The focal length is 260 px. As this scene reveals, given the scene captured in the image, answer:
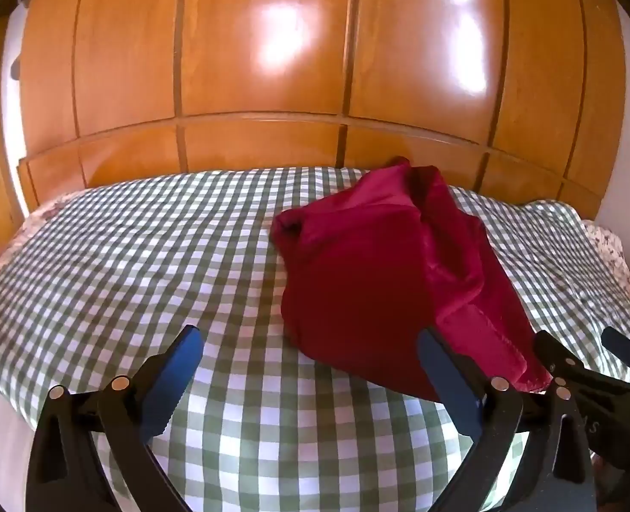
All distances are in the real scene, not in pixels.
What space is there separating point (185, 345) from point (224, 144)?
58.0 centimetres

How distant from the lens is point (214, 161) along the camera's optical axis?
58.1cm

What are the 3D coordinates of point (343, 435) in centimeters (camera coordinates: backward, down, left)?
(-15.5, 12.5, -2.0)

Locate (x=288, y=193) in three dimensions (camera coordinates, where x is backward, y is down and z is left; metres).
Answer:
(-0.456, -0.110, 0.046)

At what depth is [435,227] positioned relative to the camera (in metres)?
0.33

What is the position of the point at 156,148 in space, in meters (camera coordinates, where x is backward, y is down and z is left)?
(-0.548, -0.274, 0.399)

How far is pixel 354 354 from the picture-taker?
0.18 m

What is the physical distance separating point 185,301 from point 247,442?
146 mm

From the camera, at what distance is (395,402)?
0.580ft

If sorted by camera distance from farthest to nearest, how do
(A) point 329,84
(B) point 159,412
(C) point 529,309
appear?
(A) point 329,84 > (C) point 529,309 > (B) point 159,412

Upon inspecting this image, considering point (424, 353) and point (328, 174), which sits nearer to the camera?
point (424, 353)

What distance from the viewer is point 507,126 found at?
501 millimetres

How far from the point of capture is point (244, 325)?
0.750ft

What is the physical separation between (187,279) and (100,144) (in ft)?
2.05

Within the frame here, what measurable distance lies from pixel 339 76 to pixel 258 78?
17.4 cm

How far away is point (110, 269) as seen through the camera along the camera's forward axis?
0.26m

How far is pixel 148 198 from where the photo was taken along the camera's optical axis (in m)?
0.43

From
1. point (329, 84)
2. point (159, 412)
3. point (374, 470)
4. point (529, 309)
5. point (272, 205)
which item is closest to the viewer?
point (159, 412)

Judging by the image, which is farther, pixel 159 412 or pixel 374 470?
pixel 374 470

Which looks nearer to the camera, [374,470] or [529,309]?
[374,470]

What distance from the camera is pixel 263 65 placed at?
0.46 metres

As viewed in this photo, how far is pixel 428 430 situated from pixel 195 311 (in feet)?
0.74

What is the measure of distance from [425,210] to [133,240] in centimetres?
42.3
